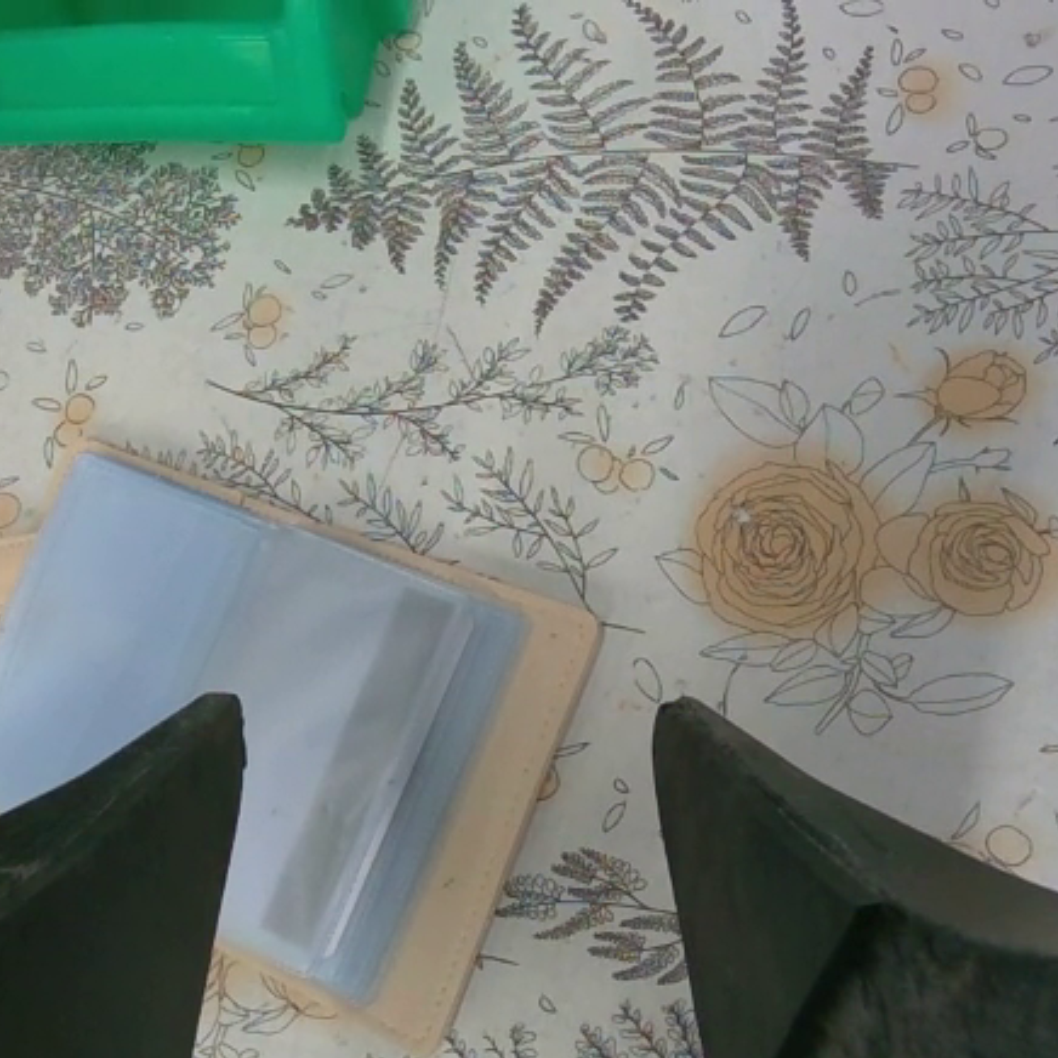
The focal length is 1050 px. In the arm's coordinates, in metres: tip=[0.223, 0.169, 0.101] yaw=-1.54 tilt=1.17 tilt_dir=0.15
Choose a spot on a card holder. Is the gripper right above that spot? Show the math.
Card holder: at (367, 935)
Going straight down, the gripper lands at: (568, 786)
Offset right in the image ~ -0.045 m
Offset up in the image ~ -0.033 m
Image right, in the arm's axes = (cos(yaw), sin(yaw)) = (cos(-1.54), sin(-1.54)) = (0.031, -1.000)
Image up, in the arm's axes = (-sin(yaw), cos(yaw)) = (1.000, 0.031)
Move = offset right * image right + offset up * image up = -0.045 * (0.031, -1.000) + (-0.033) * (1.000, 0.031) = (-0.034, 0.044) m
New position = tip + move = (0.223, 0.169) + (-0.034, 0.044) = (0.189, 0.213) m
Length of the move = sqrt((-0.034)**2 + 0.044**2) = 0.056 m
Lined up (within 0.02 m)? 0.056 >= 0.02, so no
